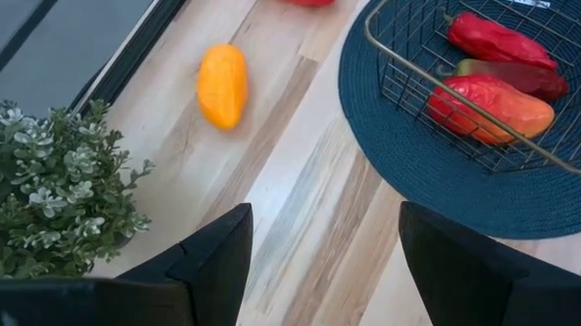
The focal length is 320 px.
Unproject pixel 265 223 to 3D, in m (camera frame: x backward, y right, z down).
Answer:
(-0.372, -0.029, 0.070)

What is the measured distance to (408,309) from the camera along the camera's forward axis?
333mm

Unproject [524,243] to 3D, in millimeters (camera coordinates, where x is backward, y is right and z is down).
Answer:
(-337, 252, 87)

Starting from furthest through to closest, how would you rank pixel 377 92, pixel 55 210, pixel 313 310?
1. pixel 377 92
2. pixel 313 310
3. pixel 55 210

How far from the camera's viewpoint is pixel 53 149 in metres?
0.243

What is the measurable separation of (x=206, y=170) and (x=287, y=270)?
0.506ft

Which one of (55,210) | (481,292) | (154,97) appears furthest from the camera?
(154,97)

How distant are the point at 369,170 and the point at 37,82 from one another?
1.739m

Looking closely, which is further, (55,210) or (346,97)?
(346,97)

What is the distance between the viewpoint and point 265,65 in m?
0.427

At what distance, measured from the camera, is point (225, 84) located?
369 mm

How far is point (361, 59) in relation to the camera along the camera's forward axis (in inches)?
16.28

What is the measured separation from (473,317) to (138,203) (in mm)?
397

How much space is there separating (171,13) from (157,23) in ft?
0.084

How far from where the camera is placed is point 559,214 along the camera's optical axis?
339 millimetres

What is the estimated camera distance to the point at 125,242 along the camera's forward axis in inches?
15.03

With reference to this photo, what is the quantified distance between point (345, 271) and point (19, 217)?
290mm

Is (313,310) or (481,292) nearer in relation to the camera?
(481,292)

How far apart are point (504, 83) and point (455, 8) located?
0.496 feet

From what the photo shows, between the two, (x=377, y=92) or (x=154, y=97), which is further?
(x=154, y=97)

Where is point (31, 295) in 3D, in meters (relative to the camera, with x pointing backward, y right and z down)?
(-0.036, -0.029, 0.015)

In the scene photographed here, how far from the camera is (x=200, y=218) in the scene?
0.382 meters

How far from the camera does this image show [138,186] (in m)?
0.399
